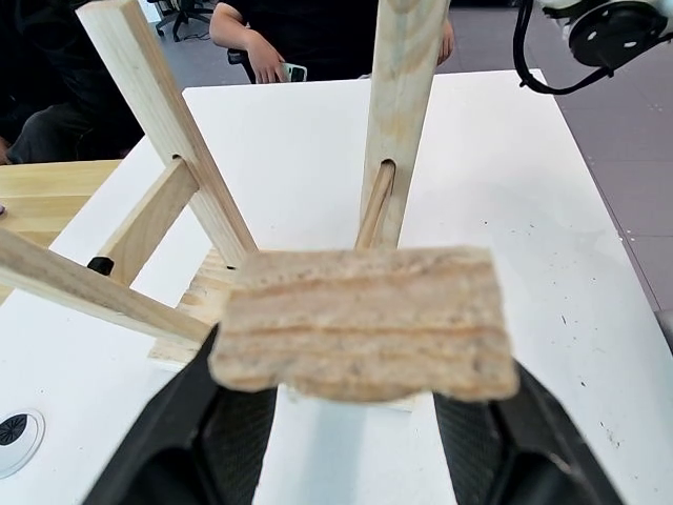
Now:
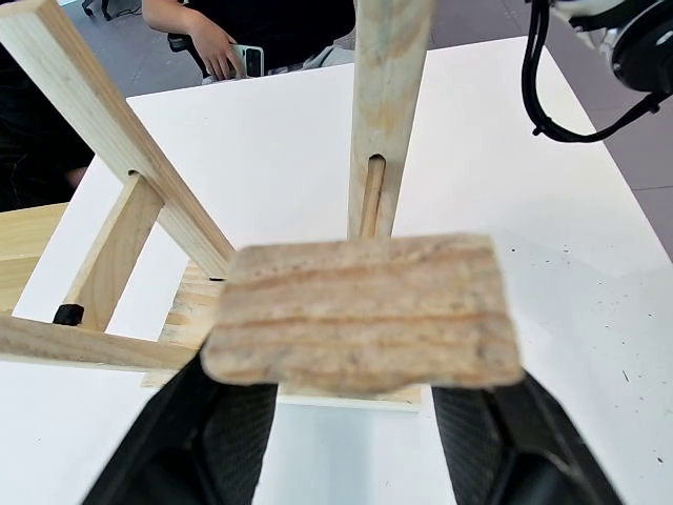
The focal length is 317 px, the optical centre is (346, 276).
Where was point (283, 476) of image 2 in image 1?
hidden
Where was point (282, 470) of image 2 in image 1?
hidden
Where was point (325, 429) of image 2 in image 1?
hidden
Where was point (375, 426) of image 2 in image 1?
hidden
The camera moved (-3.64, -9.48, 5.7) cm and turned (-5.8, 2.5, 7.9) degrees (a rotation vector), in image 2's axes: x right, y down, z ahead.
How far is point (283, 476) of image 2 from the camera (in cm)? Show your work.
Match in image 1: hidden, so can't triangulate
Depth by eye ~ 22.9 cm
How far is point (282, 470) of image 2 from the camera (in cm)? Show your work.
Match in image 1: hidden, so can't triangulate
Depth by eye ~ 23.0 cm
